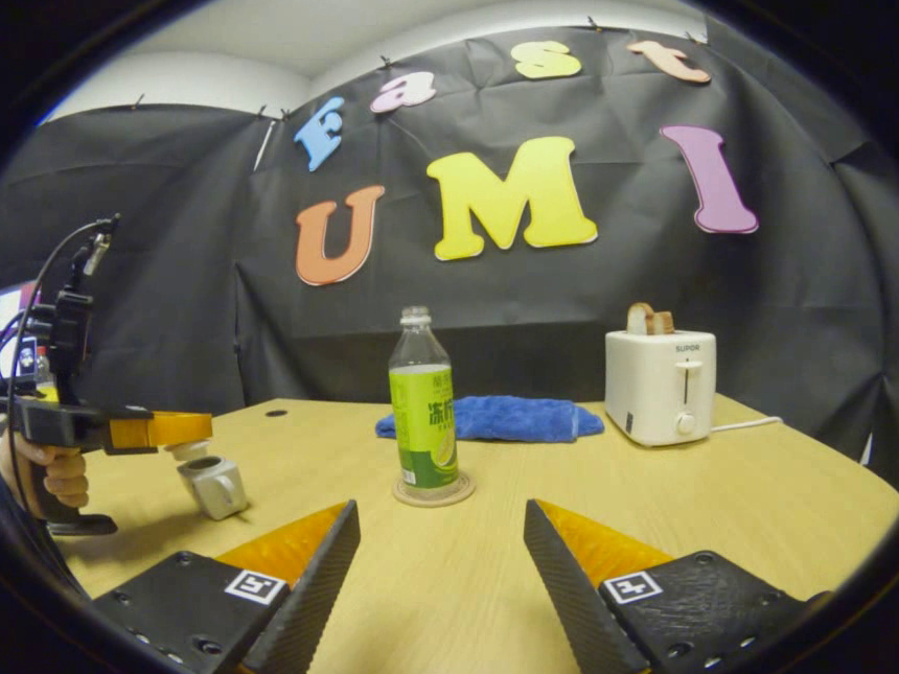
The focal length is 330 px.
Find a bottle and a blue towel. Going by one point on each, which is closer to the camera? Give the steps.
Bottle: pixel (417, 365), depth ≈ 30.4 cm
Blue towel: pixel (491, 417), depth ≈ 51.4 cm
Compare the depths: 30.4 < 51.4
Answer: bottle
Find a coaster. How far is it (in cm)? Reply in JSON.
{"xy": [455, 495], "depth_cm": 32.4}
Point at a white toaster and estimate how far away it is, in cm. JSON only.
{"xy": [659, 365], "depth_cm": 34.7}
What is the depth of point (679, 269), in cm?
49.1
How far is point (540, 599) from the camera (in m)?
0.163
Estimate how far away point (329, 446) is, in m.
0.500
